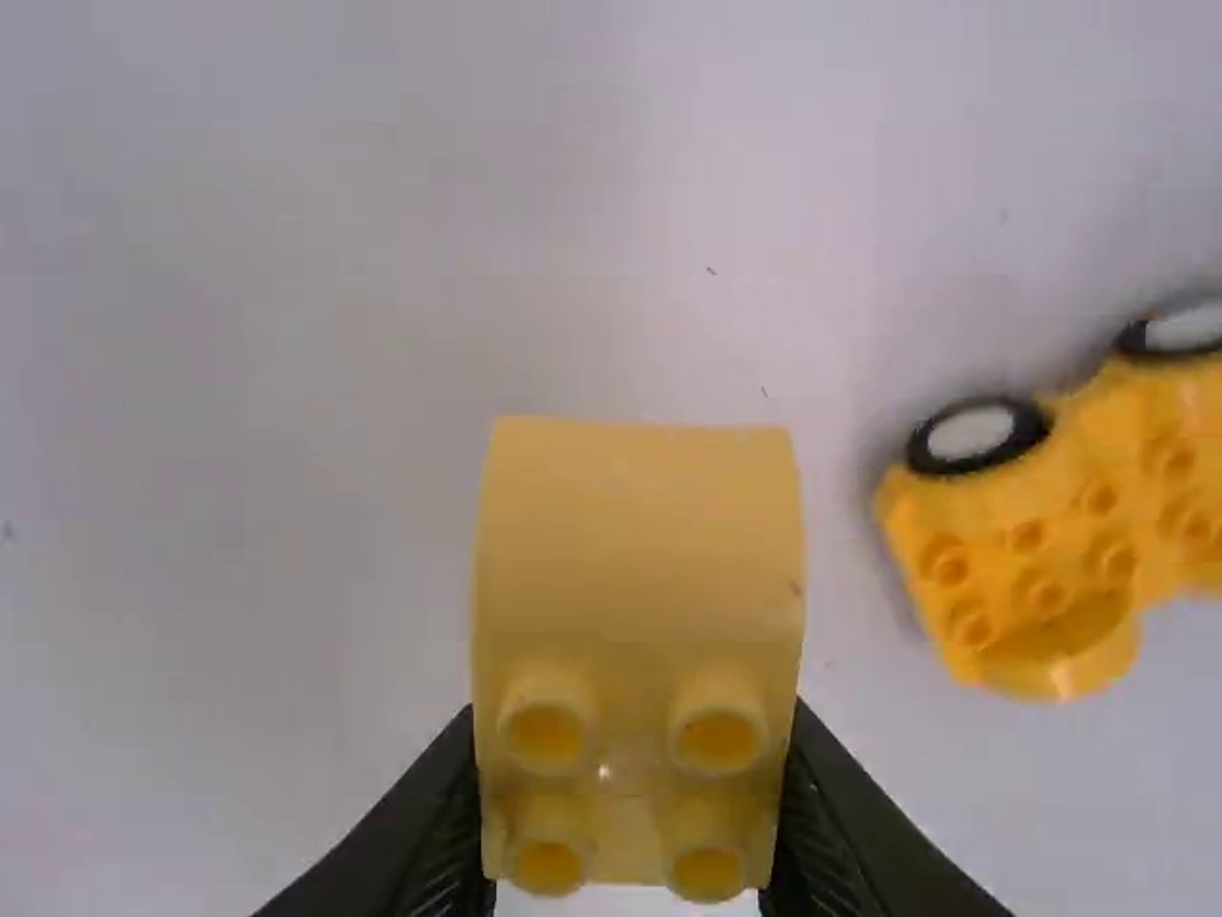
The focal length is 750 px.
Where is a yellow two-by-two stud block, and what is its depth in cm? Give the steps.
Location: (642, 581)
Edge pixels: (474, 653), (796, 668)
Size in the image = √((796 − 474)² + (668 − 653)²) = 322 px
Physical size ≈ 3.2 cm
Distance = focal length × physical size / size in the image = 750 × 3.2 / 322 = 7.5 cm
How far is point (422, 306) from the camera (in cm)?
14.6
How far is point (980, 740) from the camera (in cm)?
19.4
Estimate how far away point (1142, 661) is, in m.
0.19
